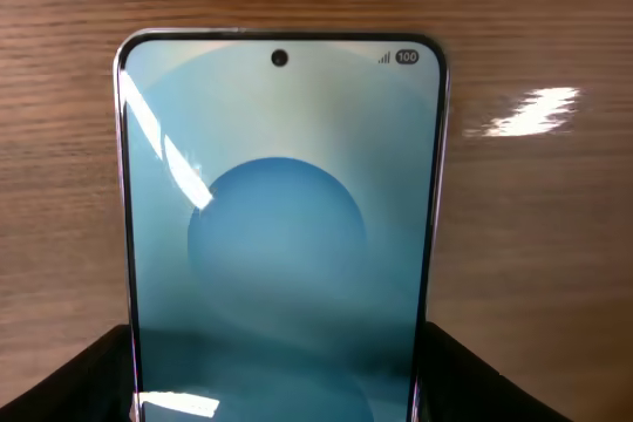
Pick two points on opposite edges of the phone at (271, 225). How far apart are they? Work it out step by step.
True span: about 6.9 cm
Endpoints: (126, 225), (434, 225)
Apparent span = 434 - 126 = 308 px
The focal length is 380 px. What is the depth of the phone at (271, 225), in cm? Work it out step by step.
Depth = focal length * true span / apparent span = 380 * 6.9 / 308 = 8.5 cm
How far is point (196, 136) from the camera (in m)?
0.082
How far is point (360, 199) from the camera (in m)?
0.085
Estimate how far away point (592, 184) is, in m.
0.161
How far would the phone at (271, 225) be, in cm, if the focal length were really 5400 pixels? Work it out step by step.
Depth = focal length * true span / apparent span = 5400 * 6.9 / 308 = 121.0 cm
